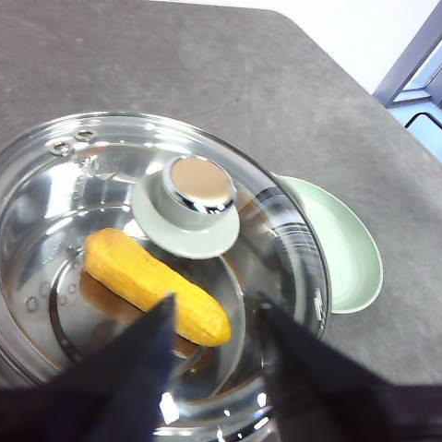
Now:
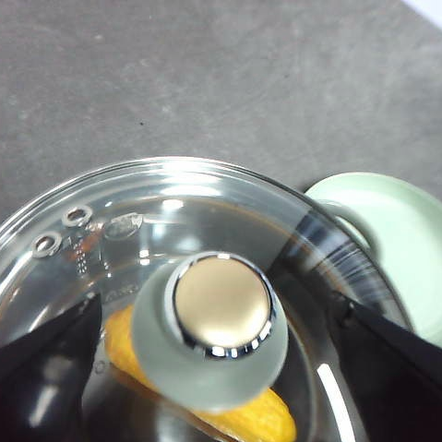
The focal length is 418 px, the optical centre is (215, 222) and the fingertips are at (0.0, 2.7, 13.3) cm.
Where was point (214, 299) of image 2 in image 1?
[195, 180]
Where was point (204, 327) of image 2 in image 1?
[188, 192]
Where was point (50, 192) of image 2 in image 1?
[60, 120]
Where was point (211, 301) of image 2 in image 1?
[193, 181]
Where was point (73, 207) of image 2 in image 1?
[79, 131]
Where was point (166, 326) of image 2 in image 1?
[163, 191]
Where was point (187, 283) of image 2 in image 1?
[179, 167]
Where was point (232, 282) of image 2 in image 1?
[207, 174]
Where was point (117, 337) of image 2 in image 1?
[97, 246]
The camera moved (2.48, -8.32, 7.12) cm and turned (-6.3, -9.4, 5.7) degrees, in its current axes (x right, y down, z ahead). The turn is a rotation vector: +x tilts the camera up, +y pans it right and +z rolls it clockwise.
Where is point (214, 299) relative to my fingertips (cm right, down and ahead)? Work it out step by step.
Match in image 1: (195, 180)
Lens distortion: small
With the camera's turn undone = (195, 180) rotated by (6.3, 9.4, -5.7) degrees = (258, 131)
Parallax in y = 131 - 299 = -168 px
Pixels from centre = 131 - 222 = -91 px
Depth = (focal length * move down - pixels from centre * move ahead) / parallax = (418 * (-8.32) - (-91) * 7.12) / (-168) = (-3477.76 - (-647.92)) / (-168) = -2829.84 / (-168) = 16.8 cm
Right of the camera = (x - centre x) * depth / focal length = (214 - 215) * 16.8 / 418 = 0.0 cm
Down from the camera = (y - centre y) * depth / focal length = (299 - 222) * 16.8 / 418 = 3.1 cm
Offset = (right, down, depth) - fingertips = (0.0, 3.1, 16.8) - (0.0, 2.7, 13.3) = (0.0, 0.4, 3.5) cm
Between the fingers? no
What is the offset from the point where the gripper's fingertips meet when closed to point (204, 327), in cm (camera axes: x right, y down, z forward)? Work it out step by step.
Match in image 1: (188, 192)
Lens distortion: small
With the camera's turn undone = (188, 192) rotated by (6.3, 9.4, -5.7) degrees = (252, 145)
Parallax in y = 145 - 327 = -182 px
Pixels from centre = 145 - 222 = -77 px
Depth = (focal length * move down - pixels from centre * move ahead) / parallax = (418 * (-8.32) - (-77) * 7.12) / (-182) = (-3477.76 - (-548.24)) / (-182) = -2929.52 / (-182) = 16.1 cm
Right of the camera = (x - centre x) * depth / focal length = (204 - 215) * 16.1 / 418 = -0.4 cm
Down from the camera = (y - centre y) * depth / focal length = (327 - 222) * 16.1 / 418 = 4.0 cm
Offset = (right, down, depth) - fingertips = (-0.4, 4.0, 16.1) - (0.0, 2.7, 13.3) = (-0.4, 1.3, 2.8) cm
Between the fingers? no
